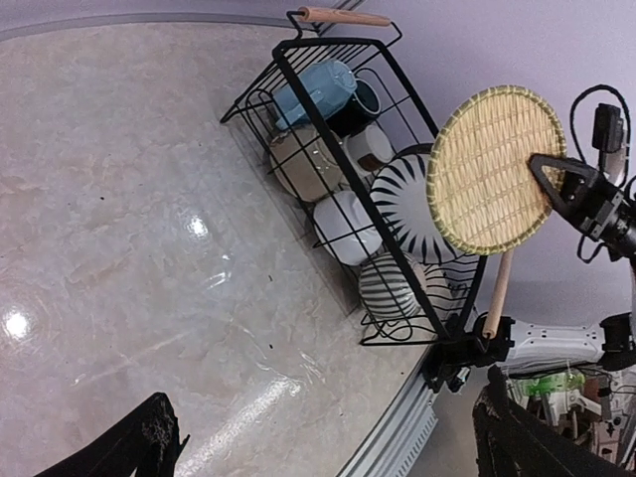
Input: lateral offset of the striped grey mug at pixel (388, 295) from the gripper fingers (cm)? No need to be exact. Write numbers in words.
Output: nine centimetres to the right
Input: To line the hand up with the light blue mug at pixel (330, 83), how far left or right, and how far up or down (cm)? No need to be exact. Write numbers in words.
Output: two centimetres to the right / eight centimetres up
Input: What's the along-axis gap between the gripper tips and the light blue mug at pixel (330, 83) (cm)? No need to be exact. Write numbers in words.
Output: forty-three centimetres
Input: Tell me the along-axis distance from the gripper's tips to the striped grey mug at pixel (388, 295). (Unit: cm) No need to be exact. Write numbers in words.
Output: thirty centimetres
